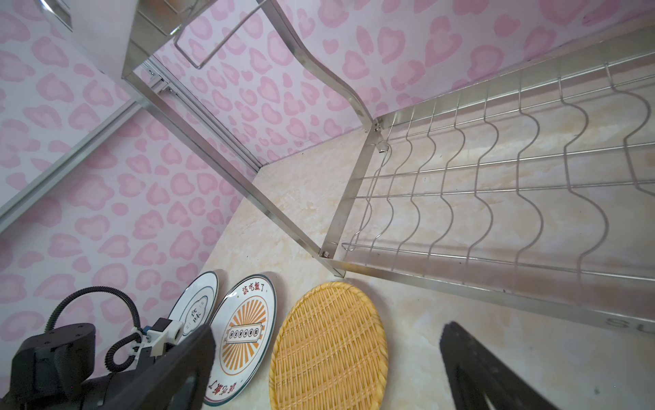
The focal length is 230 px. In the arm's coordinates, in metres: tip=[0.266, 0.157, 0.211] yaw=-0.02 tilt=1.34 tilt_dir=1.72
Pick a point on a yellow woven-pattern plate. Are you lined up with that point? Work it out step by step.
Yellow woven-pattern plate: pixel (328, 360)
Spot straight below the gripper: (459, 409)
Error right in the image ≈ -0.138 m
Error up in the image ≈ 0.054 m
Image right, in the arm's axes = (cos(yaw), sin(yaw)) = (cos(-0.02), sin(-0.02)) = (1.000, -0.020)
Image up, in the arm's axes = (-sin(yaw), cos(yaw)) = (0.020, 1.000)
Move = error right · image right + error up · image up = -0.138 · (1.000, -0.020) + 0.054 · (0.020, 1.000) = (-0.137, 0.057) m
Goal = tip + move = (0.266, 0.157) + (-0.137, 0.057) = (0.129, 0.214) m
Length of the move = √((-0.137)² + 0.057²) = 0.148 m
Lined up (within 0.02 m)? 0.148 ≥ 0.02, so no
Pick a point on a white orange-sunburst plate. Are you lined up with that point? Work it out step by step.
White orange-sunburst plate: pixel (244, 318)
Spot straight below the gripper: (459, 409)
Error right in the image ≈ -0.340 m
Error up in the image ≈ 0.153 m
Image right, in the arm's axes = (cos(yaw), sin(yaw)) = (cos(-0.02), sin(-0.02)) = (1.000, -0.020)
Image up, in the arm's axes = (-sin(yaw), cos(yaw)) = (0.020, 1.000)
Move = error right · image right + error up · image up = -0.340 · (1.000, -0.020) + 0.153 · (0.020, 1.000) = (-0.337, 0.160) m
Goal = tip + move = (0.266, 0.157) + (-0.337, 0.160) = (-0.071, 0.317) m
Length of the move = √((-0.337)² + 0.160²) = 0.373 m
Lined up (within 0.02 m)? 0.373 ≥ 0.02, so no
